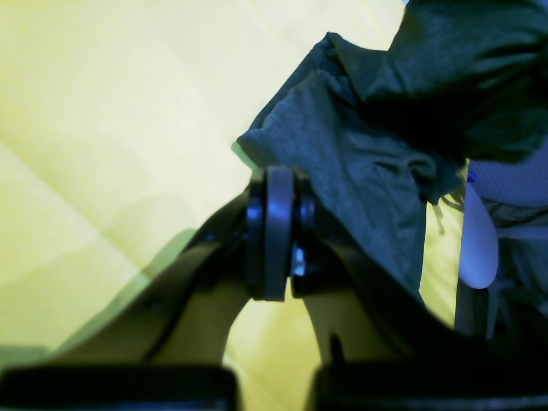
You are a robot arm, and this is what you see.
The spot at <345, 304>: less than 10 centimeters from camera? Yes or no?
Yes.

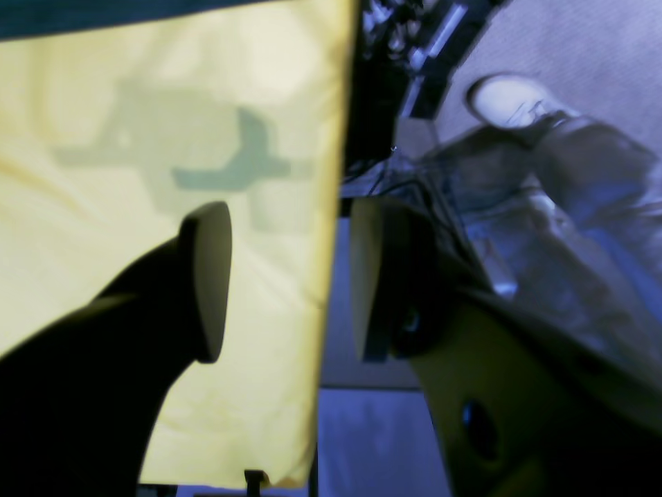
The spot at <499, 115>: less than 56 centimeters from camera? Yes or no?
No.

